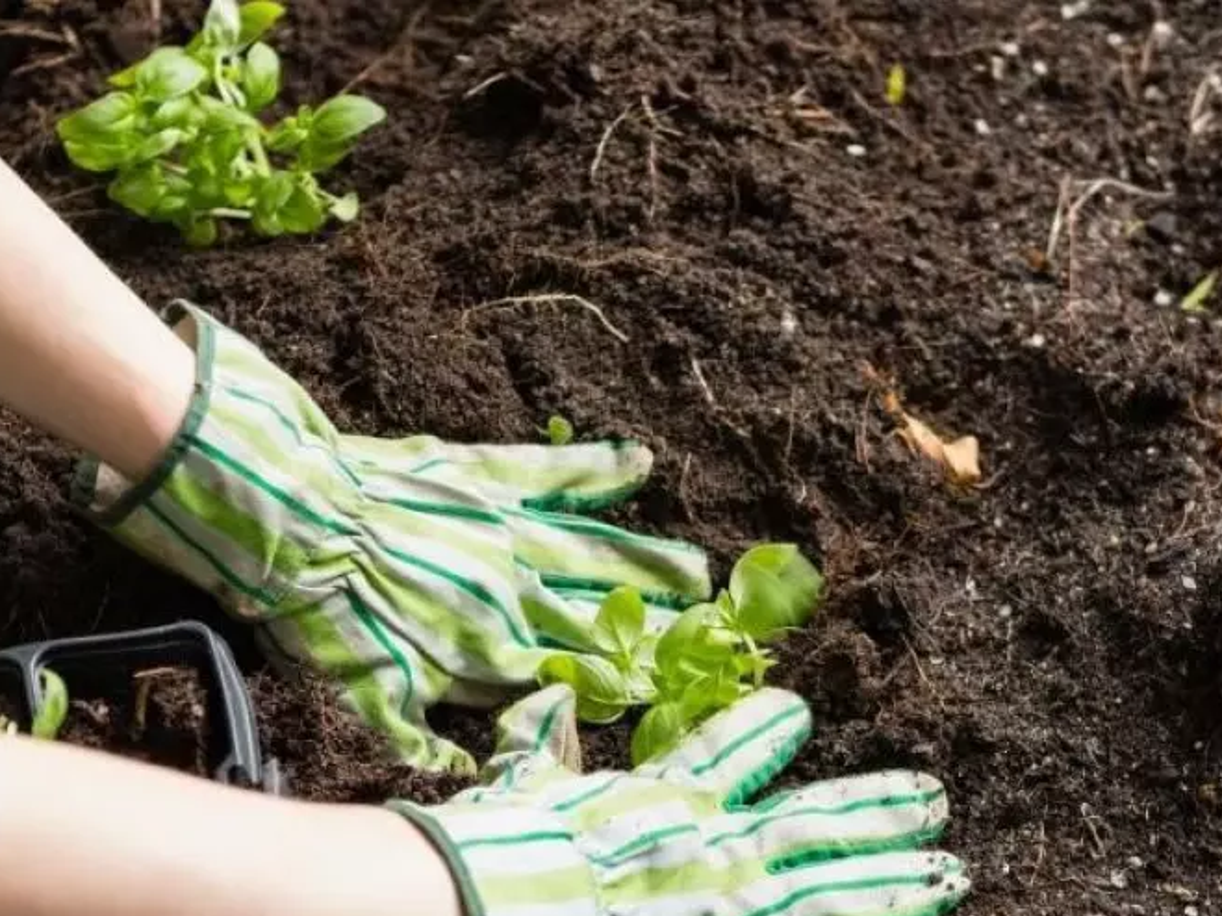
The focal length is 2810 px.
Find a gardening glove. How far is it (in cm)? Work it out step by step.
Position in the image: (388, 546)
Opposite edges: (88, 462), (672, 618)
Size in pixels = √((672 - 88)² + (618 - 462)²) = 604 px
Real size ≈ 25.2 cm
Depth = focal length × real size / size in pixels = 2810 × 25.2 / 604 = 117.2 cm
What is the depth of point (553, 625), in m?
1.209
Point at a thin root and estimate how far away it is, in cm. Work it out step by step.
Position in the image: (553, 301)
Opposite edges: (471, 306), (631, 340)
Size in pixels = √((631 - 471)² + (340 - 306)²) = 164 px
Real size ≈ 7.4 cm
Depth = focal length × real size / size in pixels = 2810 × 7.4 / 164 = 126.8 cm
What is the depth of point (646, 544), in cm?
122.9
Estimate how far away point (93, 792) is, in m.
0.890
